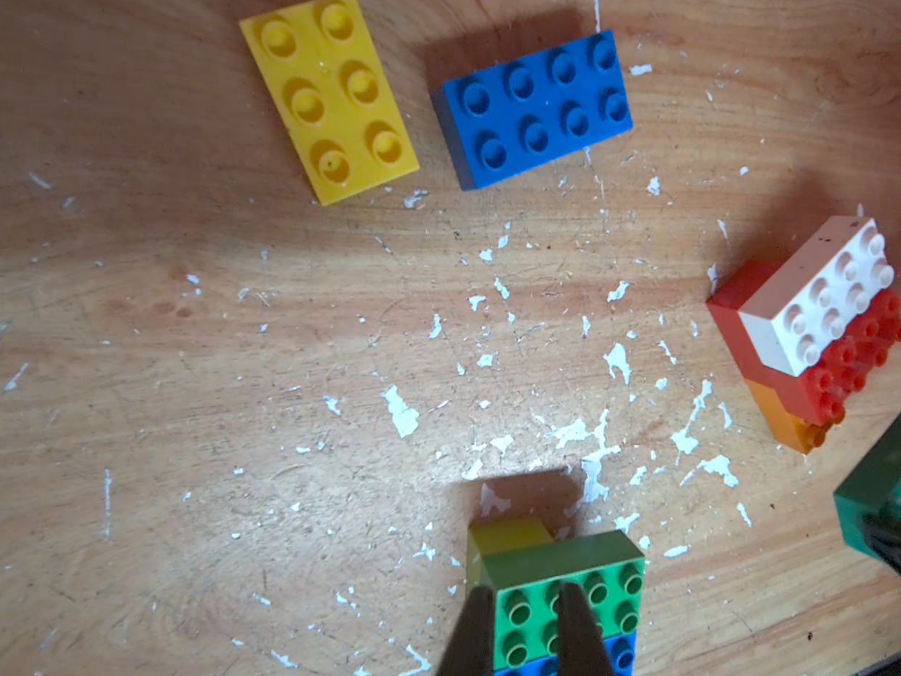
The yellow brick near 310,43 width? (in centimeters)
3.1 centimeters

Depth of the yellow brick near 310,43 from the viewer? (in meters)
0.135 meters

